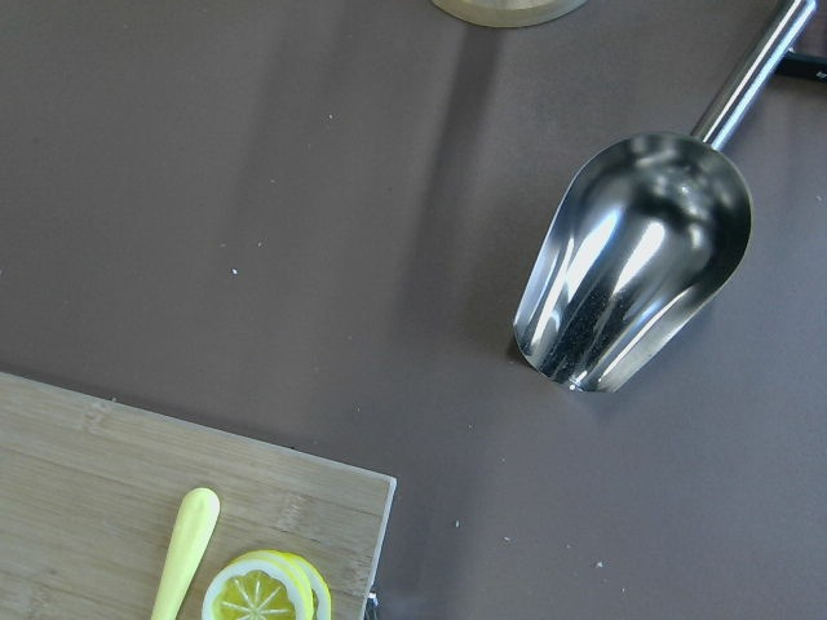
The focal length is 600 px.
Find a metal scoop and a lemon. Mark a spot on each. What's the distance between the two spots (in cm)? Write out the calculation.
Metal scoop: pixel (648, 235), depth: about 33.3 cm
Lemon: pixel (256, 588), depth: about 32.3 cm
Difference across the image: about 28.9 cm
Depth difference = 33.3 - 32.3 = 1.0 cm
Total distance = sqrt(difference across the image^2 + depth difference^2) = sqrt(28.9^2 + 1.0^2) = 28.9 cm
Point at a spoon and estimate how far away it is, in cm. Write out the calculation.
Position in the image: (199, 509)
Edges: (168, 550), (199, 560)
Size in the image = sqrt((199 - 168)^2 + (560 - 550)^2) = 33 px
True size: about 1.8 cm
Distance = focal length * true size / size in the image = 600 * 1.8 / 33 = 32.7 cm
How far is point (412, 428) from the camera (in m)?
0.355
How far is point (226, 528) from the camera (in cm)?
34.2
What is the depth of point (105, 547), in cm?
34.8
